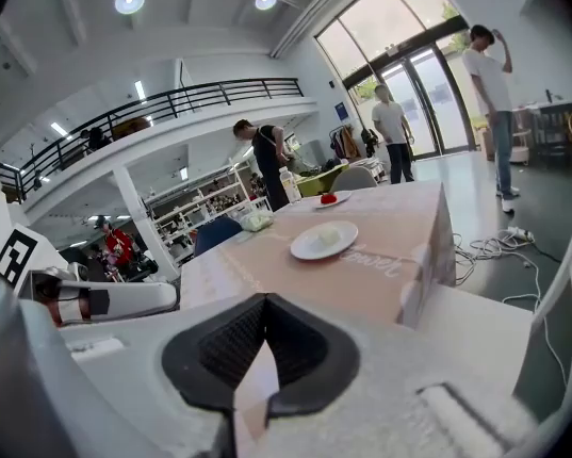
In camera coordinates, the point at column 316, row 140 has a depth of 454.6cm.
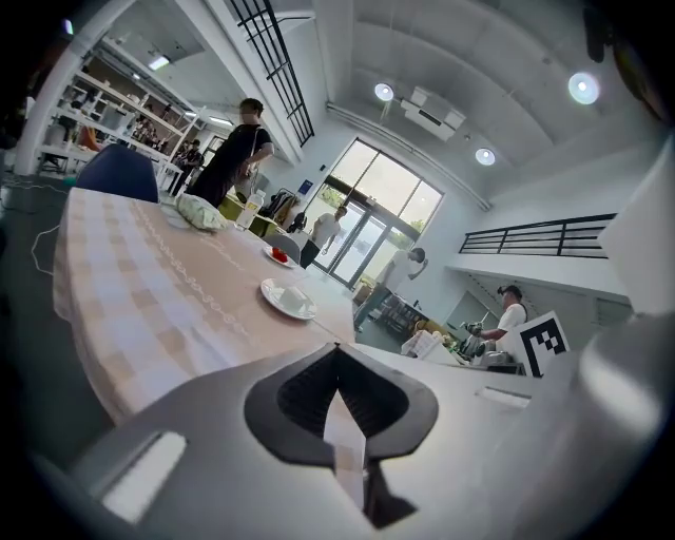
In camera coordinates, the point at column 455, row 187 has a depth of 405.5cm.
